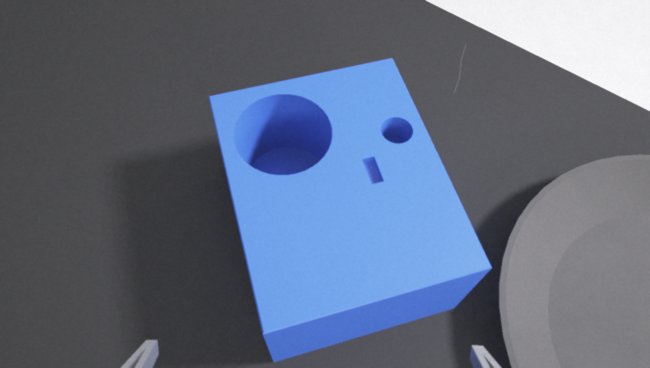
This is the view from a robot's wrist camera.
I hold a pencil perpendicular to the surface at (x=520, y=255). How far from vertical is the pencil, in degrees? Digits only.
33
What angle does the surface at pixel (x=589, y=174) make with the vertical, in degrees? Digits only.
52
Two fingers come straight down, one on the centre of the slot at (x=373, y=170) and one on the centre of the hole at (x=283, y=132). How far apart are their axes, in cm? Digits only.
4
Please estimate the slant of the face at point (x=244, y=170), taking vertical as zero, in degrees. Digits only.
90
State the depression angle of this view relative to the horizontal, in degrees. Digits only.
61
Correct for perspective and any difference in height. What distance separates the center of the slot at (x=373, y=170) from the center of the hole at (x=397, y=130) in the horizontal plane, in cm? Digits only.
2
